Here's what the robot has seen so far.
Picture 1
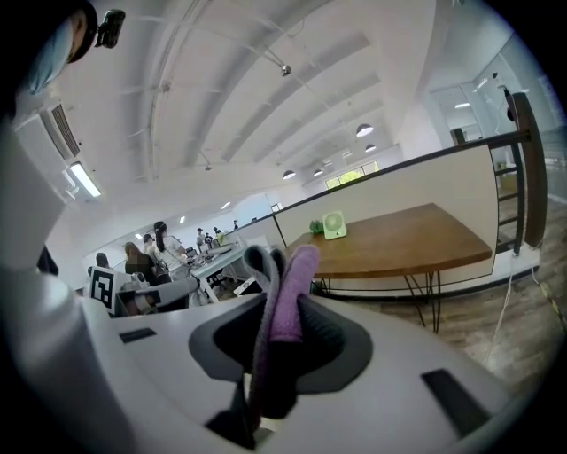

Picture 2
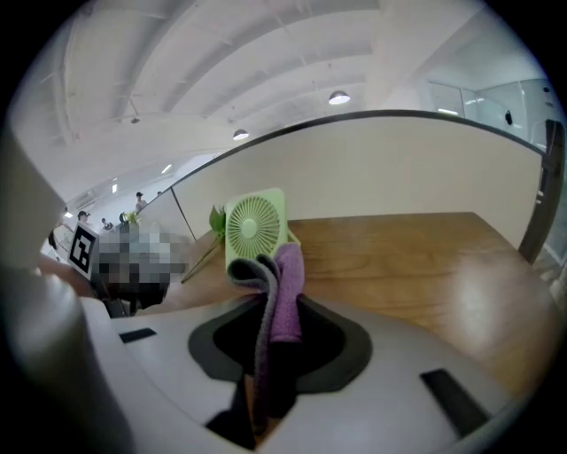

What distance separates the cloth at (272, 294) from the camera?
approximately 0.09 m
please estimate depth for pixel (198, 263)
approximately 0.33 m
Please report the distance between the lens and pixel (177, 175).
approximately 4.02 m
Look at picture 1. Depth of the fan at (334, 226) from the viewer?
approximately 0.77 m
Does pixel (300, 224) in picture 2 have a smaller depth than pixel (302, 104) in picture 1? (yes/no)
yes
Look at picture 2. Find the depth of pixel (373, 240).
approximately 0.25 m
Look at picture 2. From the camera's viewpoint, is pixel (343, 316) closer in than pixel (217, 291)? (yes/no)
yes
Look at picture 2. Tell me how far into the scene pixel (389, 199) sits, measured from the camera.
approximately 0.30 m
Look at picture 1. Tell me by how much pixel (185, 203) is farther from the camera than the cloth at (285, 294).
approximately 3.49 m
